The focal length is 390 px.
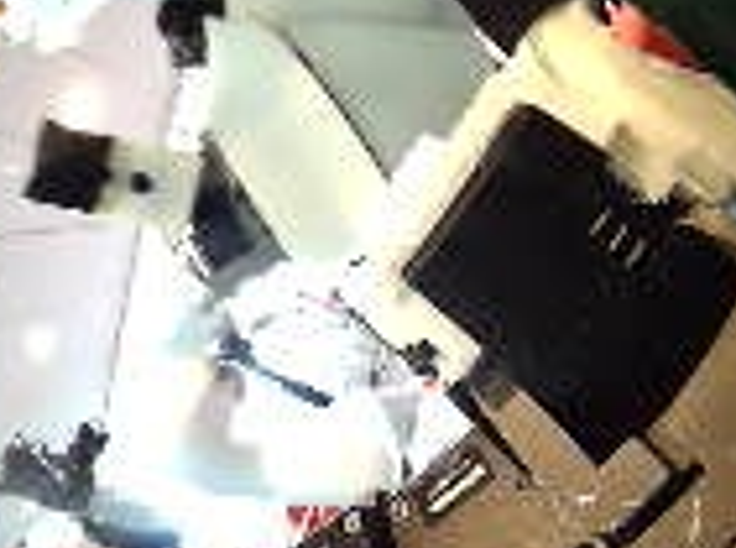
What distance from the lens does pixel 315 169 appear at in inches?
4.14

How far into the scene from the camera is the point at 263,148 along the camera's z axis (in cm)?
10.1

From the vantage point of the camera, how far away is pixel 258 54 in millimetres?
98

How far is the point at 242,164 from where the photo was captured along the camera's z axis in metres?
0.100
